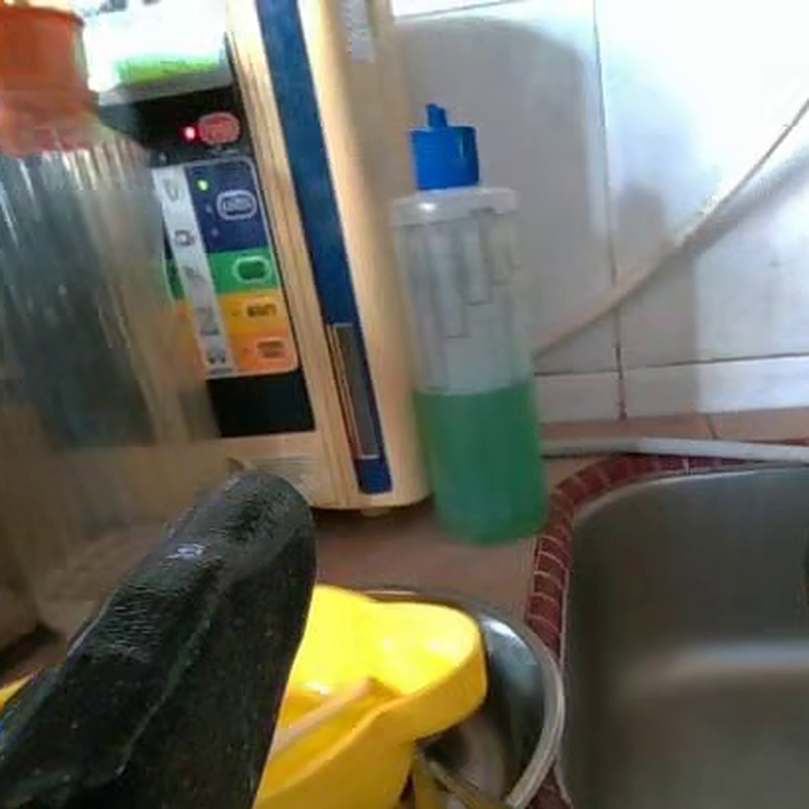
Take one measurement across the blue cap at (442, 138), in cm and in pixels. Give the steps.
True size ≈ 3.4 cm
Opposite edges: (439, 108), (449, 187)
Apparent size = √((449 − 439)² + (187 − 108)²) = 80 px
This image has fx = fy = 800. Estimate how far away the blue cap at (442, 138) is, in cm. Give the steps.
Distance = focal length × true size / apparent size = 800 × 3.4 / 80 = 34.0 cm
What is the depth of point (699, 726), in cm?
46.9
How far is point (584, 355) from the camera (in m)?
0.537
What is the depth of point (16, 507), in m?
0.315
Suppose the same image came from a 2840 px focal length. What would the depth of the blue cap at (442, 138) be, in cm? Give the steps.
Distance = focal length × true size / apparent size = 2840 × 3.4 / 80 = 120.7 cm
